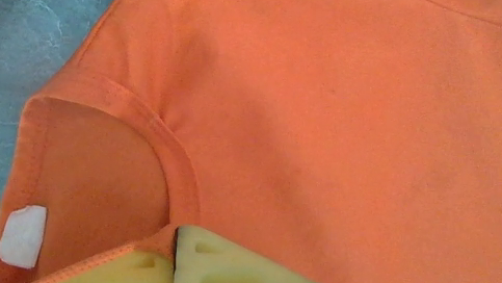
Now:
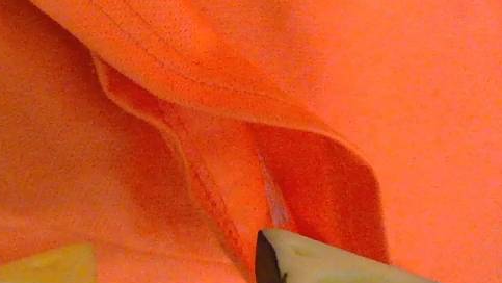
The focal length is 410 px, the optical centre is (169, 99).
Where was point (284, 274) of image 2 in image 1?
on the gripper
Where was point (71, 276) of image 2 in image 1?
on the gripper
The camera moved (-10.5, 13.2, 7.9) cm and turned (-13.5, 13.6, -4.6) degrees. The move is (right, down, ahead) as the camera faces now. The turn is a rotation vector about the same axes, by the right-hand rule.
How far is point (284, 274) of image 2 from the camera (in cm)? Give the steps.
In image 1: it moves with the camera, so can't triangulate
Depth by eye ≈ 7.2 cm
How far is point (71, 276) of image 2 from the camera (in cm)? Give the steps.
In image 1: it moves with the camera, so can't triangulate
Depth by eye ≈ 7.4 cm
